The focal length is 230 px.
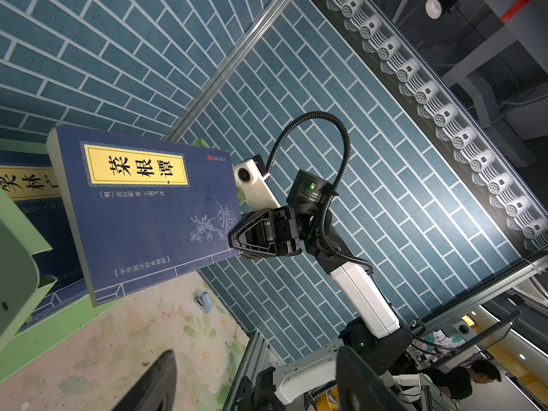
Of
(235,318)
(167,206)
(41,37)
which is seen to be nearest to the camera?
(167,206)

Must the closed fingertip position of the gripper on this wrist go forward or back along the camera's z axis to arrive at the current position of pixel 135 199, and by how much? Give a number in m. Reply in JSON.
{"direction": "forward", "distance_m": 0.092}

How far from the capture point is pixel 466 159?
706 mm

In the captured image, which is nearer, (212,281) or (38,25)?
(38,25)

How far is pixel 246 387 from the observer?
64.0 centimetres

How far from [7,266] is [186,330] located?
57.7 cm

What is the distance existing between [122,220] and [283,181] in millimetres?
657

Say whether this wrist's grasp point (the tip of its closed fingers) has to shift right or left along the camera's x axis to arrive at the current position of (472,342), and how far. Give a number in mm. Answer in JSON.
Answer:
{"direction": "right", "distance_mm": 496}

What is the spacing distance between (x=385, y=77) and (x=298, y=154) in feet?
1.026

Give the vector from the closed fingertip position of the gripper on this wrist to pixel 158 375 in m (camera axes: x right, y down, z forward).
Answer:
(-0.030, -0.006, -0.020)

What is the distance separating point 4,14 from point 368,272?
676 millimetres

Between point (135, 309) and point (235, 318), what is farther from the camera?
point (235, 318)

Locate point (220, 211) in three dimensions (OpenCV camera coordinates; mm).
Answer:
(-65, 8, 265)

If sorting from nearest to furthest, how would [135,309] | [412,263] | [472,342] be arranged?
[135,309]
[472,342]
[412,263]

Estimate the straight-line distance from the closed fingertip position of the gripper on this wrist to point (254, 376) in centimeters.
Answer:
76.9

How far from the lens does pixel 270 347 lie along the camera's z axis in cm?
87.3

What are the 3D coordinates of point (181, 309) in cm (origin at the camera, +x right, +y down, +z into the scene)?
(-27.9, 29.0, 64.5)

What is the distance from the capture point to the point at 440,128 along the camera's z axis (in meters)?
0.708

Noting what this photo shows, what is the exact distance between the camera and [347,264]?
39.2 cm

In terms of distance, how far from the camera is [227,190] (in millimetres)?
283

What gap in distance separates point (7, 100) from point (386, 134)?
881mm

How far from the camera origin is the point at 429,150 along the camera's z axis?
721 millimetres

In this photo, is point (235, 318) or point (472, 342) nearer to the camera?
point (472, 342)

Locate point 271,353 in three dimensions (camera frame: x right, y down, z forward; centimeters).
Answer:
(-1.4, 53.7, 85.2)

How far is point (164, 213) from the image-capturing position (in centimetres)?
20.2

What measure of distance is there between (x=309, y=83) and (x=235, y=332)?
808 millimetres

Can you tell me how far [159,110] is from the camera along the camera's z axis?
712 millimetres
